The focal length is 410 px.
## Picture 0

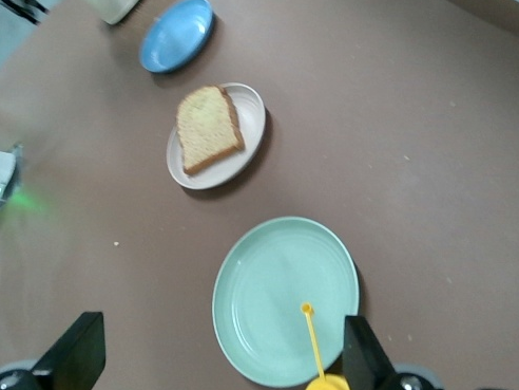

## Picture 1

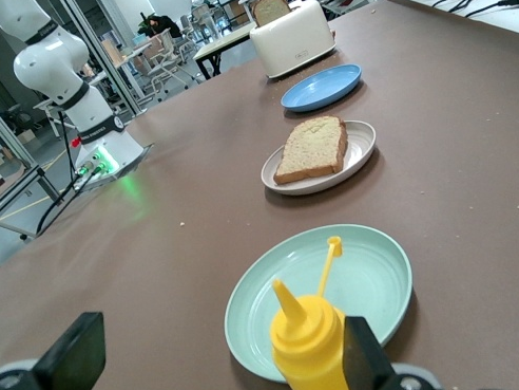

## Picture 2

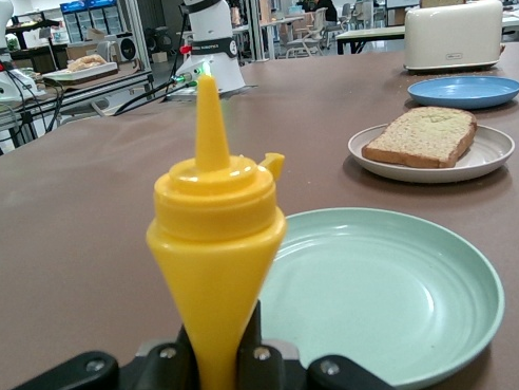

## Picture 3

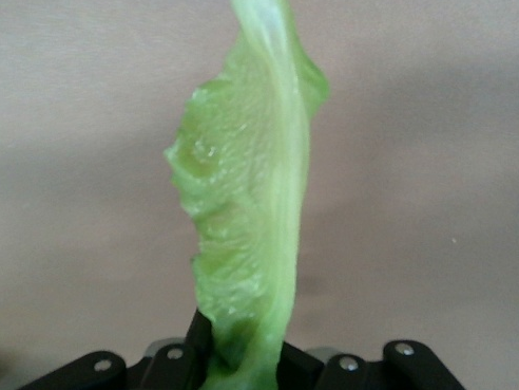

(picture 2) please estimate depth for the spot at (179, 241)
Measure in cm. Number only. 11.1
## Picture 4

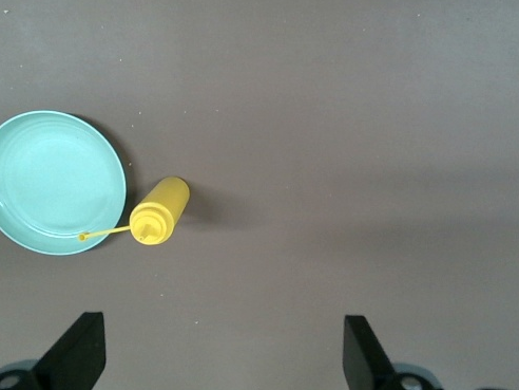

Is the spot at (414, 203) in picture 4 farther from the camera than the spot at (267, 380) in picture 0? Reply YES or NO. YES
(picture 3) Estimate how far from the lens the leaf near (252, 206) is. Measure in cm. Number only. 11.5
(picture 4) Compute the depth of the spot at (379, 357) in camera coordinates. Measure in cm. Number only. 12.1
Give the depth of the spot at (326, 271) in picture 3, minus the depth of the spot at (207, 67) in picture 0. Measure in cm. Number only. -60.8
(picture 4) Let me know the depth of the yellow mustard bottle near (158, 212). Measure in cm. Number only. 43.0
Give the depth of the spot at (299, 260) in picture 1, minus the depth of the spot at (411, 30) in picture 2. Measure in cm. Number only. -54.7
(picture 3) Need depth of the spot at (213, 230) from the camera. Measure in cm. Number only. 11.8
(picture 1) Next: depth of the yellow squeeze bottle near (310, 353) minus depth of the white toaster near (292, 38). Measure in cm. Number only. -96.4
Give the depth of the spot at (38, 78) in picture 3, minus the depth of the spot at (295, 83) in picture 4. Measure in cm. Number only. -35.3
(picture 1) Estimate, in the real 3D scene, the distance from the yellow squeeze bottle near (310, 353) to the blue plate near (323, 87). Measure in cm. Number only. 82.4
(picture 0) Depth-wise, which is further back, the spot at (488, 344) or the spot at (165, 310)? spot at (165, 310)
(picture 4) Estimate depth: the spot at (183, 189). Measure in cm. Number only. 53.8
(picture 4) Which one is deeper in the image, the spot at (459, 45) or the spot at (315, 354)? spot at (315, 354)
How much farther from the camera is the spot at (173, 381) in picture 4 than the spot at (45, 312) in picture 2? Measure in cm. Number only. 31.2
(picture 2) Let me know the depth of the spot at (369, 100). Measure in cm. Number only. 87.1
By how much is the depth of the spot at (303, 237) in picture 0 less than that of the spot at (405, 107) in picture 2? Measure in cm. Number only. 26.2
